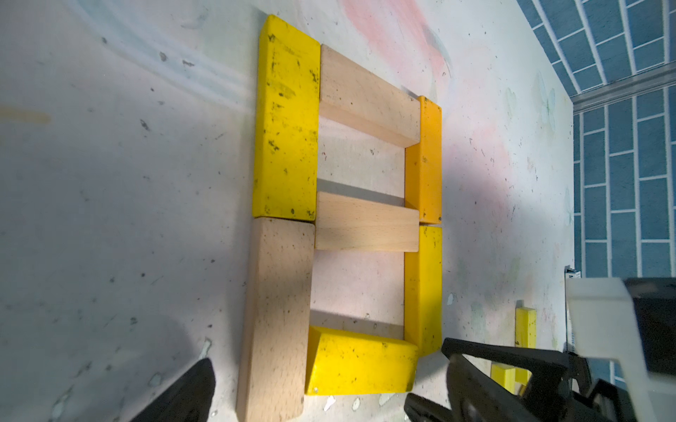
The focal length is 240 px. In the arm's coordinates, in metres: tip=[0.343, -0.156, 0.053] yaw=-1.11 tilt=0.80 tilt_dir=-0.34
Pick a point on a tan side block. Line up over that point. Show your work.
Tan side block: pixel (273, 320)
Spot straight below the gripper: (298, 338)
Gap right in the image ≈ -0.013 m
Gap up in the image ≈ 0.011 m
Image right, in the arm's axes = (cos(yaw), sin(yaw)) = (cos(-1.11), sin(-1.11)) = (0.445, -0.896)
Image up, in the arm's axes = (-sin(yaw), cos(yaw)) = (0.896, 0.445)
Move = gap right * image right + gap up * image up = -0.013 * (0.445, -0.896) + 0.011 * (0.896, 0.445) = (0.004, 0.017) m
Goal = tip + move = (0.343, -0.156) + (0.004, 0.017) = (0.347, -0.139) m
Distance to move = sqrt(0.004^2 + 0.017^2) = 0.017 m
Lined up already (within 0.02 m)? 0.017 < 0.02, so yes
